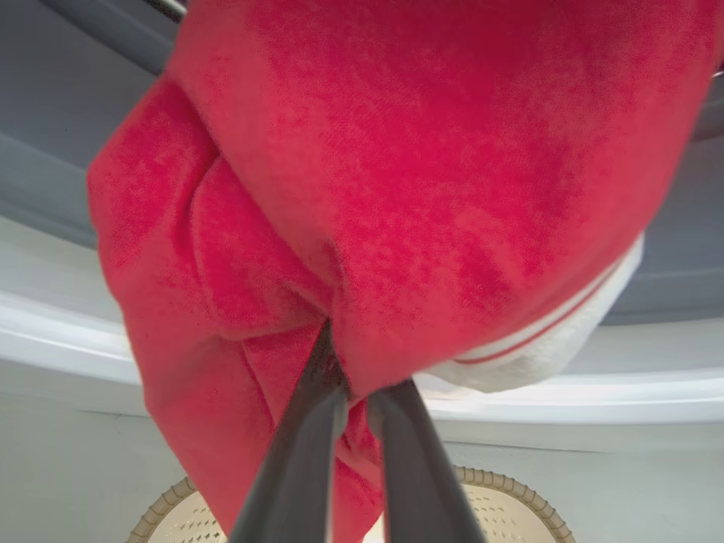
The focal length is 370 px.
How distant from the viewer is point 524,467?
1.254 feet

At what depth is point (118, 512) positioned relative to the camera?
10.84 inches

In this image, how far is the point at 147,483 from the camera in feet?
0.95

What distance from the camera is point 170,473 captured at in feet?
0.97
